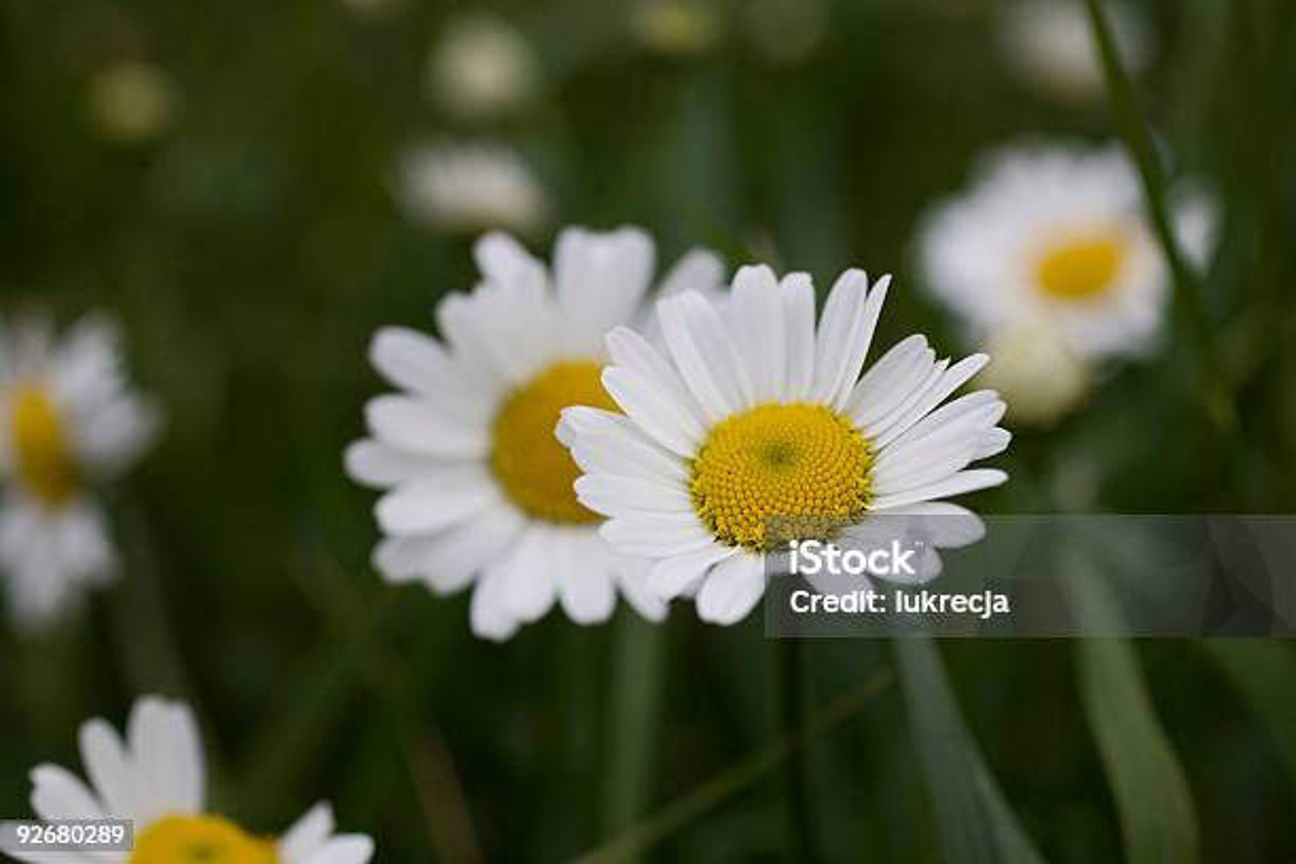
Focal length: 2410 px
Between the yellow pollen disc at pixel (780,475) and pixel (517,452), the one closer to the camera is the yellow pollen disc at pixel (780,475).
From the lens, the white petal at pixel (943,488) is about 9 inches away.
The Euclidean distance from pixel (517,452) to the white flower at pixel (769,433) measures 2 inches.
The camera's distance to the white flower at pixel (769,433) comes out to 10 inches.
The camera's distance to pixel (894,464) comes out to 9 inches.
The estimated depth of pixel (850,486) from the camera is 10 inches.
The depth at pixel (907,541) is 9 inches.
